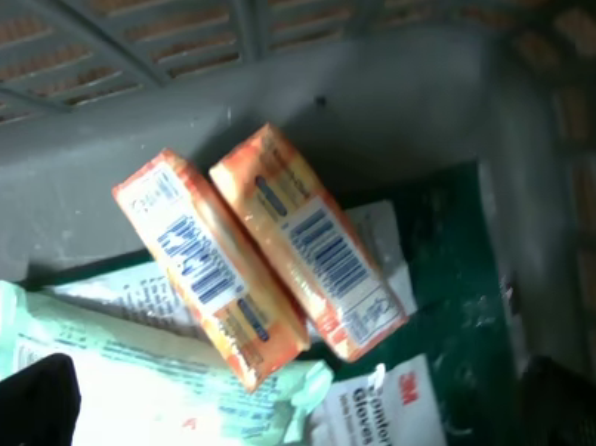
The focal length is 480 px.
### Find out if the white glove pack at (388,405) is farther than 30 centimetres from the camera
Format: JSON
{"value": false}

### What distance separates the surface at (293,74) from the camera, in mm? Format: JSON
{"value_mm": 185}

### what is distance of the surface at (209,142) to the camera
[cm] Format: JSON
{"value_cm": 19.0}

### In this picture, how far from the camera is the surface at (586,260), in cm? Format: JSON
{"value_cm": 19.4}

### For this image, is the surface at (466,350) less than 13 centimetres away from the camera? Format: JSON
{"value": false}

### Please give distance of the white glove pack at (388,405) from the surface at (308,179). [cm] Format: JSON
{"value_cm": 12.3}

